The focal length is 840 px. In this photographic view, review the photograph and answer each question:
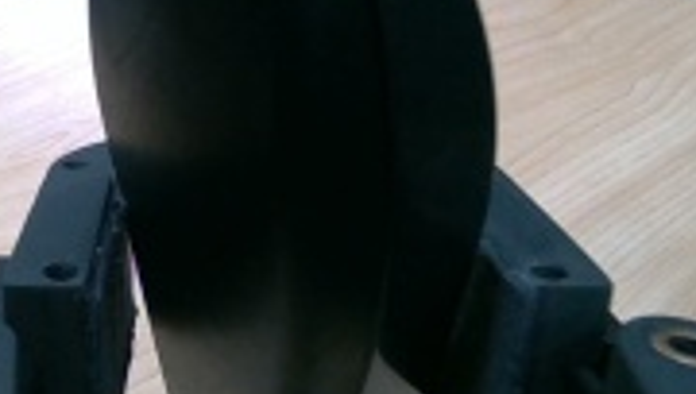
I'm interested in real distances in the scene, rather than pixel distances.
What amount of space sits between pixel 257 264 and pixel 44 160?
367 millimetres

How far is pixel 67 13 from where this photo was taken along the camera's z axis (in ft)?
1.721

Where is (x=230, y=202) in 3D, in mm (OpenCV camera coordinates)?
(-11, 1, 76)

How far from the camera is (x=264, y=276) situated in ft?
0.245

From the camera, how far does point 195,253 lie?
8.4 centimetres

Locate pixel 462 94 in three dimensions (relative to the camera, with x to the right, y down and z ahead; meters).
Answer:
(0.009, -0.008, 0.071)

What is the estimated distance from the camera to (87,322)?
75 mm

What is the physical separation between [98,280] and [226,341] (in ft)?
0.047

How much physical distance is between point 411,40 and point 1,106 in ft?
1.394

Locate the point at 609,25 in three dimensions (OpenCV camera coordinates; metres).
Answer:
(0.158, -0.108, 0.561)

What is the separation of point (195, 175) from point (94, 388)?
2.2cm

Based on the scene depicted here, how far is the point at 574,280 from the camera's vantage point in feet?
0.260

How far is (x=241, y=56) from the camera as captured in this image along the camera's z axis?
0.070 m

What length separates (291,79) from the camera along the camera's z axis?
0.066 m

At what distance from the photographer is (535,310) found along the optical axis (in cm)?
7.8

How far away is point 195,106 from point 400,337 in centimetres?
2.8

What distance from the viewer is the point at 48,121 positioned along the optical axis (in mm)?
435
